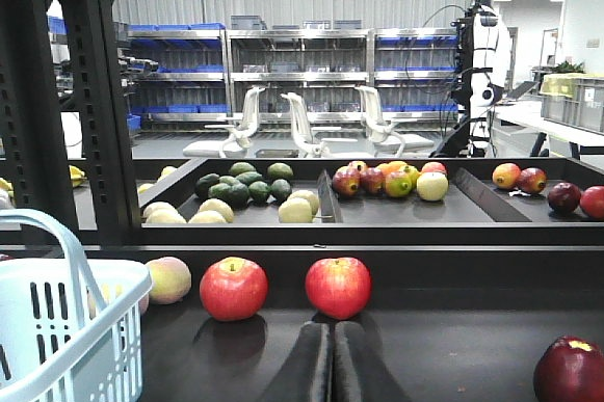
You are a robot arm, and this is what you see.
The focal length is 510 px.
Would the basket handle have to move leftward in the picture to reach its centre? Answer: no
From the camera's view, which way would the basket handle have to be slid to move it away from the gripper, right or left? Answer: left
